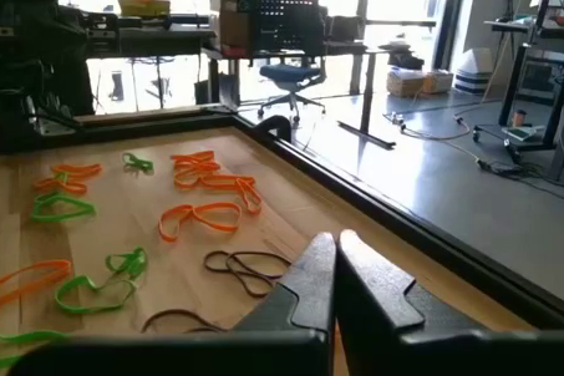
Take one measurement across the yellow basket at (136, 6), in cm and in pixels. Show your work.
True size ≈ 14.0 cm
Edges: (120, 6), (169, 9)
Size in the image = √((169 - 120)² + (9 - 6)²) = 49 px
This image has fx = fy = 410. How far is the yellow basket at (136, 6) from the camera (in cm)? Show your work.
Distance from the camera = focal length × true size / size in the image = 410 × 14.0 / 49 = 117.1 cm
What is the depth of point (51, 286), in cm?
35.1
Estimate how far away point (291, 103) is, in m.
3.625
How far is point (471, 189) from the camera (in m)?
2.621
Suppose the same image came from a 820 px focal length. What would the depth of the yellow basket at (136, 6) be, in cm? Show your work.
Distance from the camera = focal length × true size / size in the image = 820 × 14.0 / 49 = 234.3 cm
